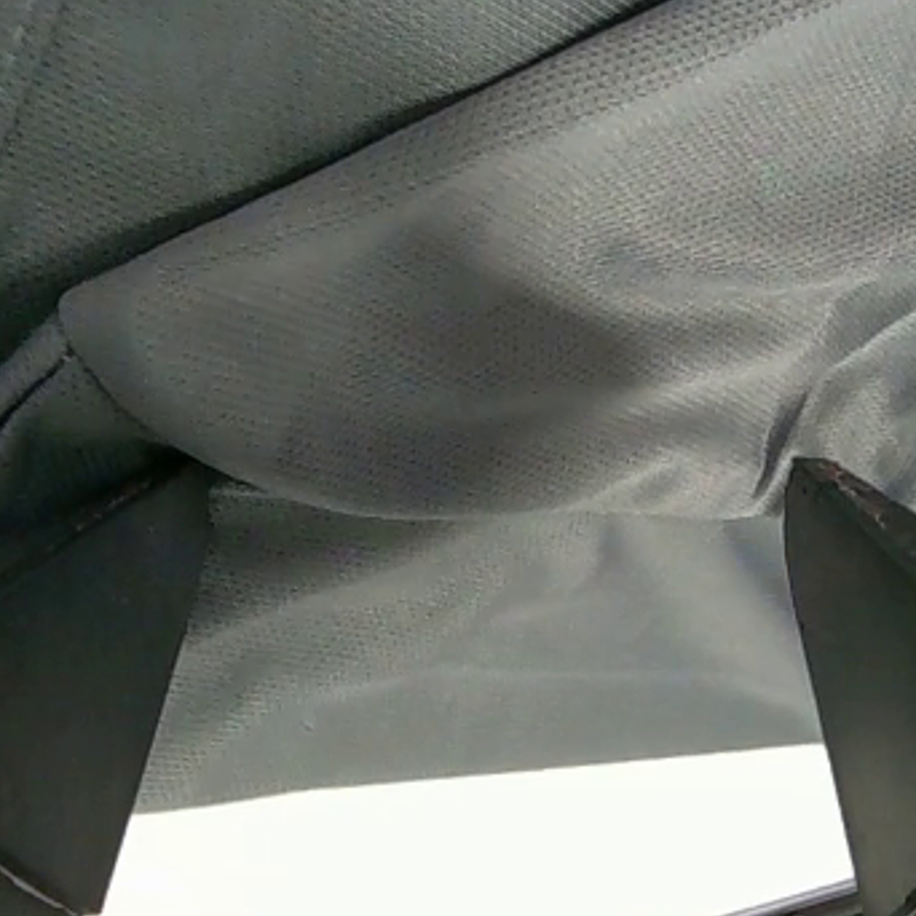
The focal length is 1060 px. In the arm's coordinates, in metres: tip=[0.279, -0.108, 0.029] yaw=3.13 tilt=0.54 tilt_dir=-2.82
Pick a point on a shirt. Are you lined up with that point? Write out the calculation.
Shirt: at (598, 301)
Where the gripper would land: (444, 421)
Error right in the image ~ 0.025 m
Error up in the image ~ 0.014 m
Image right, in the arm's axes = (cos(yaw), sin(yaw)) = (cos(3.13), sin(3.13)) = (-1.000, 0.012)
Image up, in the arm's axes = (-sin(yaw), cos(yaw)) = (-0.012, -1.000)
Move = error right * image right + error up * image up = 0.025 * (-1.000, 0.012) + 0.014 * (-0.012, -1.000) = (-0.025, -0.014) m
New position = tip + move = (0.279, -0.108) + (-0.025, -0.014) = (0.254, -0.122) m
Length of the move = sqrt((-0.025)**2 + (-0.014)**2) = 0.029 m
Lined up (within 0.02 m)? 0.029 >= 0.02, so no
